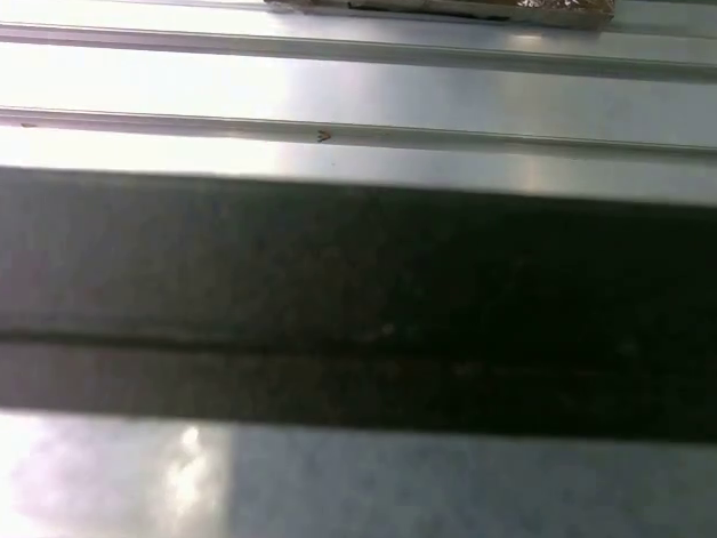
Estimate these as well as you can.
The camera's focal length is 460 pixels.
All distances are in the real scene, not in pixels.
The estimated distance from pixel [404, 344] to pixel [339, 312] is 3.1 cm.
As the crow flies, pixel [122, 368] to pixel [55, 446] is 3.8 cm.
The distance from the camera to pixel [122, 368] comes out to 19.2 cm.
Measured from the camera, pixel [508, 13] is 20.5 cm away.
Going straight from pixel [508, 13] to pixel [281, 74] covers 10.7 cm.
